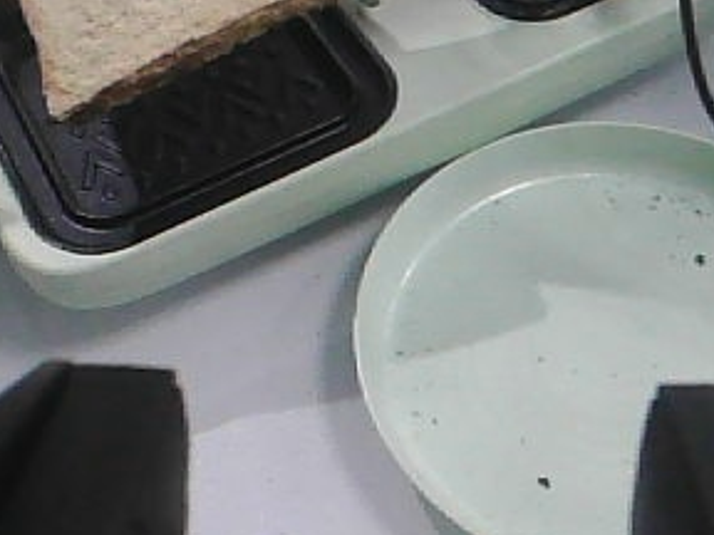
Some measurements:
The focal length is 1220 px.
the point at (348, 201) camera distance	0.447 m
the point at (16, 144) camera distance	0.439 m
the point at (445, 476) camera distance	0.410 m
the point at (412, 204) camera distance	0.454 m
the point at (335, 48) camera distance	0.454 m
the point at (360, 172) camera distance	0.434 m
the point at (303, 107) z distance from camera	0.442 m
